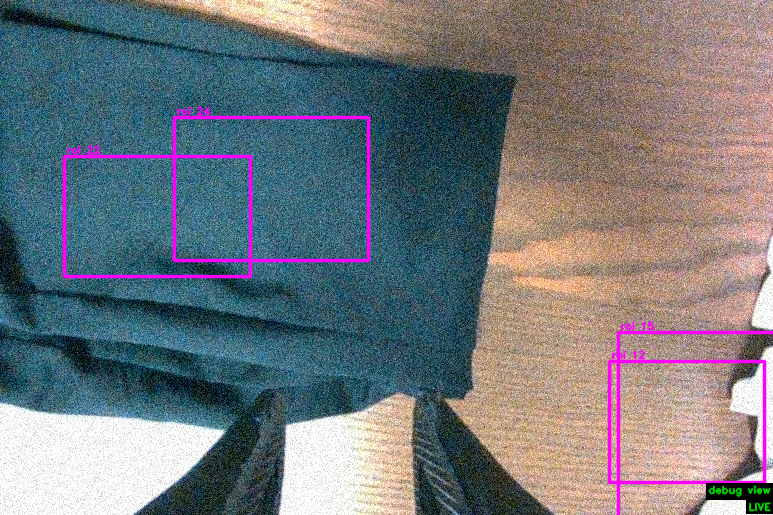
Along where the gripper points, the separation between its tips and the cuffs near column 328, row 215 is 13.5 cm.
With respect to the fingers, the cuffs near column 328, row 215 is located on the left.
